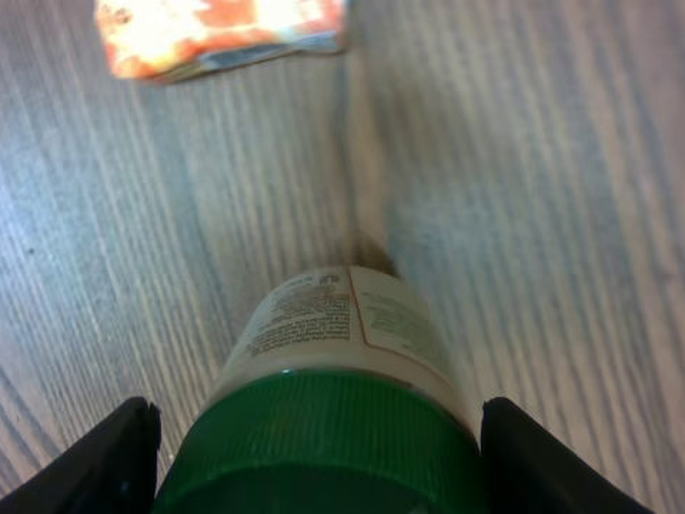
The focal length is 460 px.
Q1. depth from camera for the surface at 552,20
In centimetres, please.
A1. I'd estimate 16.2 centimetres.

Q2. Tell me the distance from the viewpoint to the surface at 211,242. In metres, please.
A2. Estimated at 0.181 metres.

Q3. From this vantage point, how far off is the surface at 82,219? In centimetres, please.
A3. 17.8 centimetres.

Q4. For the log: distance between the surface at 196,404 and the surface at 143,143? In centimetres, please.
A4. It's about 11.0 centimetres.

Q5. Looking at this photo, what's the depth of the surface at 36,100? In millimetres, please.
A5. I'd estimate 168 millimetres.

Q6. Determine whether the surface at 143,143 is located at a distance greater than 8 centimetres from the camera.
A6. Yes

